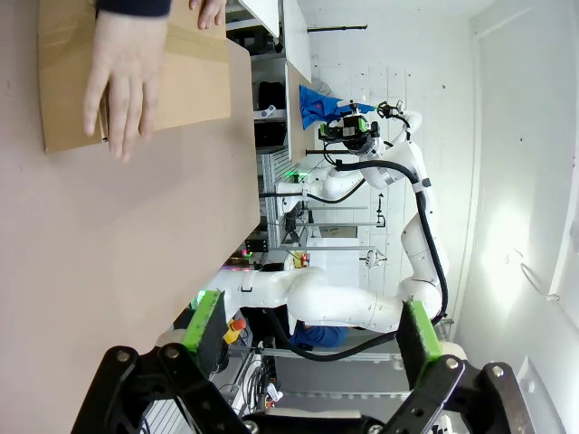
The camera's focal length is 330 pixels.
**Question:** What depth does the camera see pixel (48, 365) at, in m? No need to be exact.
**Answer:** About 0.3 meters.

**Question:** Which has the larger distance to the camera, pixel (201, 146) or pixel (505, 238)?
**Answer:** Probably pixel (505, 238).

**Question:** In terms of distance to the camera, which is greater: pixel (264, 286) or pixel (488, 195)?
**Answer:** Pixel (488, 195), it's more distant.

